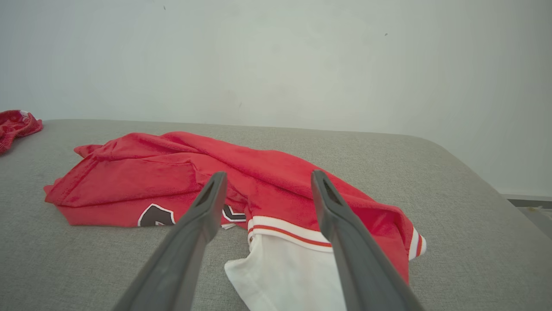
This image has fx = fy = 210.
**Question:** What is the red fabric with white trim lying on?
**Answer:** A grey surface

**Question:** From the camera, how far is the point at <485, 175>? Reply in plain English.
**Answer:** The point at <485, 175> has a depth from the camera of 71.2 cm.

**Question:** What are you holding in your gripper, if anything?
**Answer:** Nothing

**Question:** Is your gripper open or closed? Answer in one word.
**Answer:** Open

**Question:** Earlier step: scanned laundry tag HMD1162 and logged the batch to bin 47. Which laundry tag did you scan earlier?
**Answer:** HMD1162

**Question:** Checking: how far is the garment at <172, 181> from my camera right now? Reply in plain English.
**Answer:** The image puts the garment at <172, 181> at a depth of 23.7 cm.

